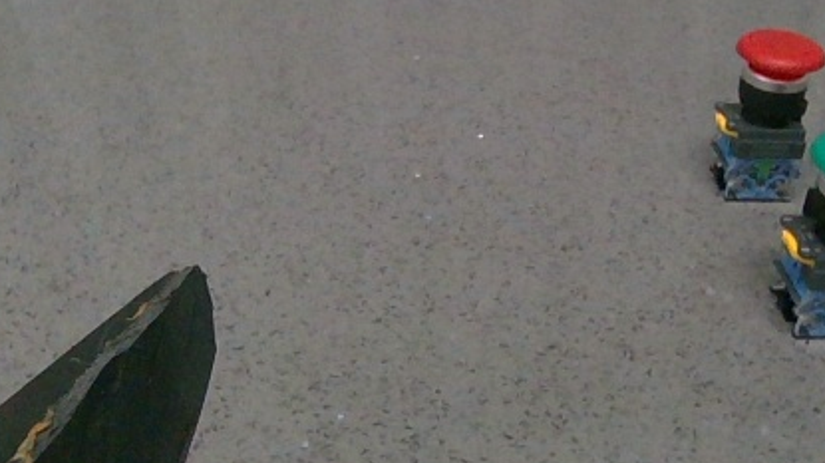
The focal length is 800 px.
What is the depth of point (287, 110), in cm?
45.7
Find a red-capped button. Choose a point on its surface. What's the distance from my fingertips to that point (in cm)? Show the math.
Where the fingertips would meet: pixel (520, 286), depth ≈ 10.2 cm
Red-capped button: pixel (776, 52), depth ≈ 35.1 cm
Forward = object depth - fingertip depth = 35.1 - 10.2 = 24.9 cm
Right of the fingertips ≈ 13.6 cm
Down from the fingertips ≈ -5.1 cm
Straight-line distance = sqrt(forward^2 + right^2 + down^2) = sqrt(24.9^2 + 13.6^2 + (-5.1)^2) = 28.8 cm
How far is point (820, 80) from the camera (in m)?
0.498
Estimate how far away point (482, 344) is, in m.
0.297
